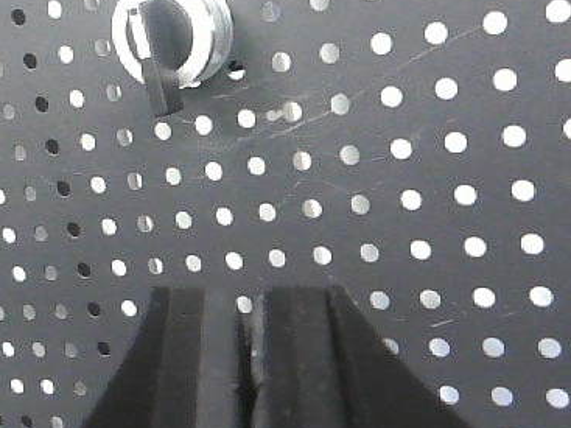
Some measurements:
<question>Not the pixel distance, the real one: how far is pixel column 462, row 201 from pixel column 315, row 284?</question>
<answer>roughly 0.052 m</answer>
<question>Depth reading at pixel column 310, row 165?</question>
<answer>roughly 0.242 m</answer>
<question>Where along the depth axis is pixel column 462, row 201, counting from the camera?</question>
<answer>roughly 0.230 m</answer>
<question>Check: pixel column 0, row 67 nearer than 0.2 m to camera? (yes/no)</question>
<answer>no</answer>
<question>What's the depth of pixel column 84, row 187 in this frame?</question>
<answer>roughly 0.277 m</answer>
